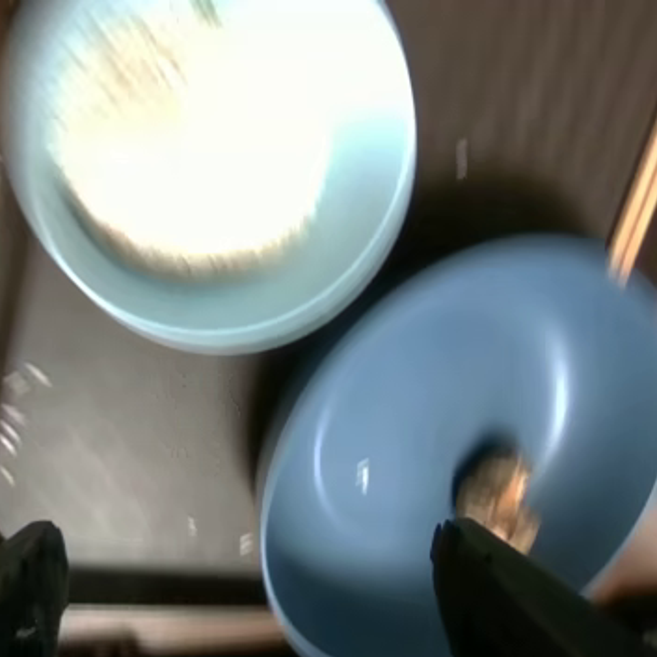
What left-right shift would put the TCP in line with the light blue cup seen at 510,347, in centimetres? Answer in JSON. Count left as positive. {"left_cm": -12.2}
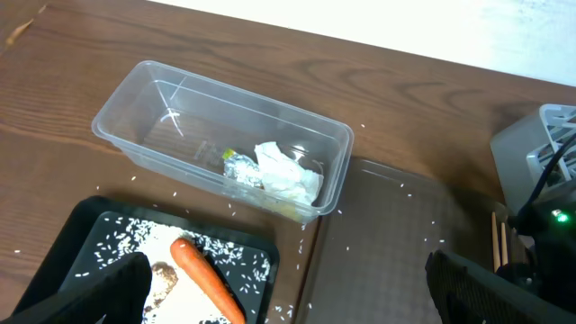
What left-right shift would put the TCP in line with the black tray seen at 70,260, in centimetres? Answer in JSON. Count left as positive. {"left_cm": 28.2}
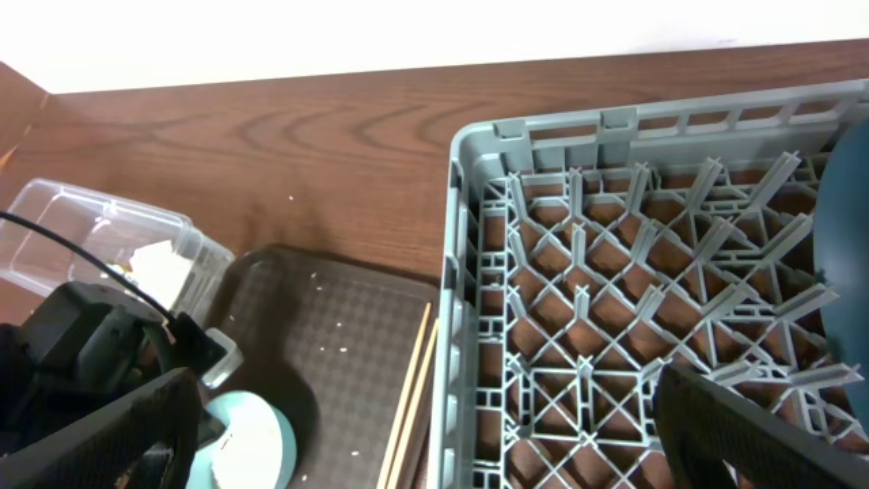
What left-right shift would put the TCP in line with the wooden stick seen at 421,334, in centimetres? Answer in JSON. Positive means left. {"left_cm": 1.1}
